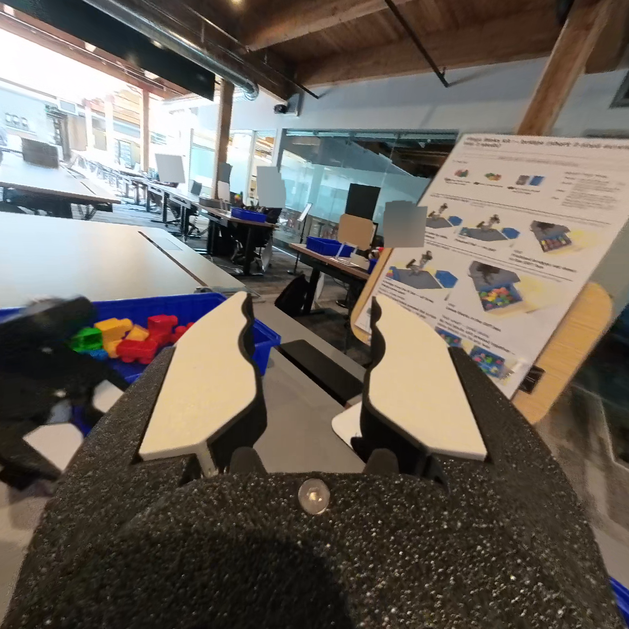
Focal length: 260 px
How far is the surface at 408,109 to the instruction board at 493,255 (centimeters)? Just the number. 443.3
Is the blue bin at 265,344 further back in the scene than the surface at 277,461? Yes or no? yes
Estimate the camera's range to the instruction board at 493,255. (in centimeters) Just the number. 42.4
